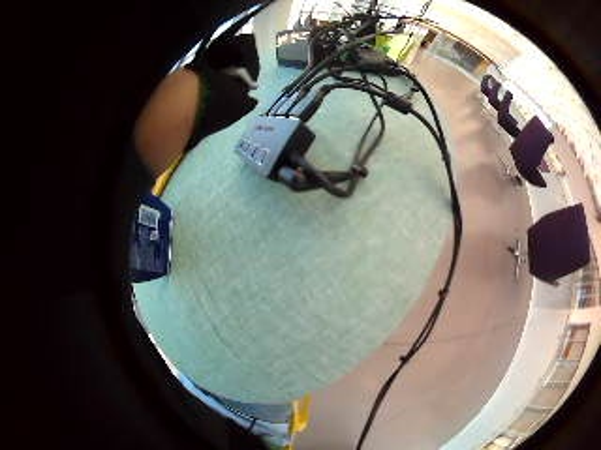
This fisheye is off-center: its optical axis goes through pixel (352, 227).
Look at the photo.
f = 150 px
the surface at 226,269 depth from viewpoint - 0.09 m
dist the surface at 367,265 to the surface at 278,334 - 0.09 m
Distance (the surface at 226,269, the surface at 230,235) - 0.03 m
3D dist the surface at 318,164 to the surface at 327,353 - 0.15 m
the surface at 230,235 depth from viewpoint - 0.10 m
